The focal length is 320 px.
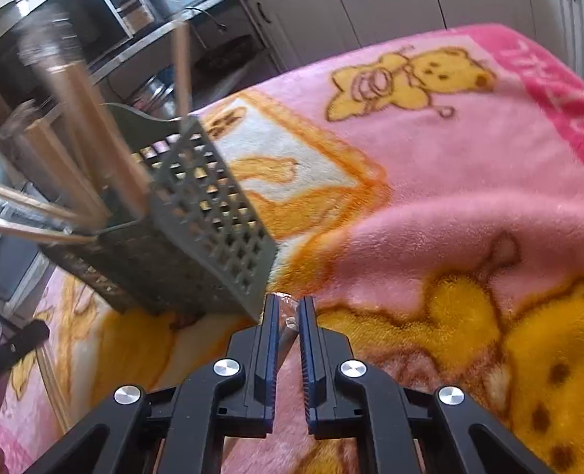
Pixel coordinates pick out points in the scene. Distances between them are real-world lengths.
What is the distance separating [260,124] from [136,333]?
30.3 centimetres

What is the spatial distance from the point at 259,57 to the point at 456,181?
4.548 feet

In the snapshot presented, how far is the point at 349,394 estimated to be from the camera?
0.075 metres

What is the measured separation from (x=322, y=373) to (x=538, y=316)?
0.442 ft

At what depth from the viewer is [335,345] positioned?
95 mm

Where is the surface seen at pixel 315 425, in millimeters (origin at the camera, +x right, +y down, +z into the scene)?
(6, 47, 69)

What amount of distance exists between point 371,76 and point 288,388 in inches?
14.88

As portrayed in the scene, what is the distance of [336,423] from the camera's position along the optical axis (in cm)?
6.9

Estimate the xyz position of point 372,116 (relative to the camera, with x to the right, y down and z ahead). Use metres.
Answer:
(0.085, -0.125, 0.310)

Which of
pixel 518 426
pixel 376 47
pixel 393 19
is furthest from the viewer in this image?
pixel 393 19

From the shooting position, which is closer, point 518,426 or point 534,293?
point 518,426

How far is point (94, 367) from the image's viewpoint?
9.88 inches

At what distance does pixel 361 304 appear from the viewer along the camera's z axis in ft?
0.618

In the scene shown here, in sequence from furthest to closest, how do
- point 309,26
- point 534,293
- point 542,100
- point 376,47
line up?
point 309,26, point 376,47, point 542,100, point 534,293

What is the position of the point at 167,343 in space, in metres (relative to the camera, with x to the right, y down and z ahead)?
(-0.100, 0.087, 0.234)

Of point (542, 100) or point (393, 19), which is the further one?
point (393, 19)

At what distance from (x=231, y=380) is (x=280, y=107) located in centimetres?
40.7

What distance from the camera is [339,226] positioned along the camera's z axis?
233 millimetres

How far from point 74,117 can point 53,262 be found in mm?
191

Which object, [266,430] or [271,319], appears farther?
[271,319]

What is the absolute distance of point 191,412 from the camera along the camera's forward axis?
2.49 inches

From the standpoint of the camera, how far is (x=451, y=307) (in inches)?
6.32

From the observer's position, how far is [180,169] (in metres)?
0.159
